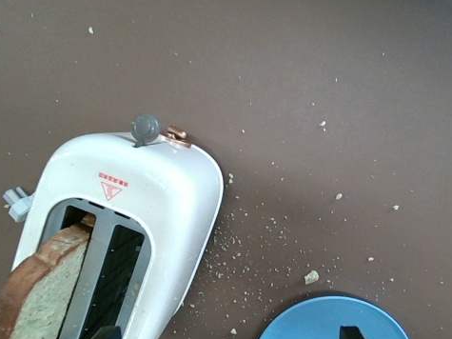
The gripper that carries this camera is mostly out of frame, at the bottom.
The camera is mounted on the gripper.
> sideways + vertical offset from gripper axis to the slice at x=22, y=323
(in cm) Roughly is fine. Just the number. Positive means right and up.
-14, -3
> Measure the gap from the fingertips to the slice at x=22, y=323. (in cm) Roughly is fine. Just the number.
16
